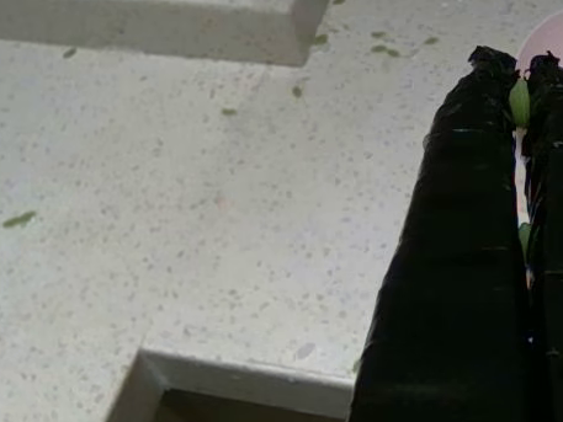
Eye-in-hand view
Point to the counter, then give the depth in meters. (137, 192), 0.423 m
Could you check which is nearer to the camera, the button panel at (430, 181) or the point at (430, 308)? button panel not visible
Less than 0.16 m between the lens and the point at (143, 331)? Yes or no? no
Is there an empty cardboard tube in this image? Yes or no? no
